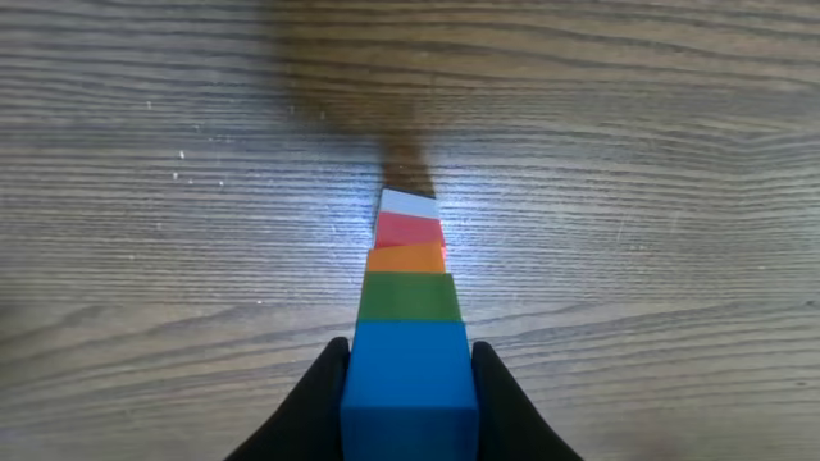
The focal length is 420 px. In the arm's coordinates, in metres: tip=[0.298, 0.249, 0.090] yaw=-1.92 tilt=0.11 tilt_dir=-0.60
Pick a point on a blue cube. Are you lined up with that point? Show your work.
Blue cube: at (409, 365)
Going straight down, the gripper lands at: (409, 363)
Offset right in the image ≈ -0.001 m
Offset up in the image ≈ 0.010 m
Image right, in the arm's axes = (cos(yaw), sin(yaw)) = (cos(-1.92), sin(-1.92)) = (-0.342, -0.940)
Image up, in the arm's axes = (-sin(yaw), cos(yaw)) = (0.940, -0.342)
Move = offset right · image right + offset up · image up = -0.001 · (-0.342, -0.940) + 0.010 · (0.940, -0.342) = (0.010, -0.002) m
Goal = tip + move = (0.298, 0.249) + (0.010, -0.002) = (0.308, 0.247) m
Distance to move = √(0.010² + (-0.002)²) = 0.010 m
Lined up (within 0.02 m)? 0.010 < 0.02, so yes
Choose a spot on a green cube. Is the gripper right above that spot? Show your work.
Green cube: at (409, 297)
Going straight down, the gripper lands at: (409, 363)
Offset right in the image ≈ 0.000 m
Offset up in the image ≈ 0.009 m
Image right, in the arm's axes = (cos(yaw), sin(yaw)) = (cos(-1.92), sin(-1.92)) = (-0.342, -0.940)
Image up, in the arm's axes = (-sin(yaw), cos(yaw)) = (0.940, -0.342)
Move = offset right · image right + offset up · image up = 0.000 · (-0.342, -0.940) + 0.009 · (0.940, -0.342) = (0.008, -0.003) m
Goal = tip + move = (0.298, 0.249) + (0.008, -0.003) = (0.306, 0.246) m
Distance to move = √(0.008² + (-0.003)²) = 0.009 m
Lined up (within 0.02 m)? 0.009 < 0.02, so yes
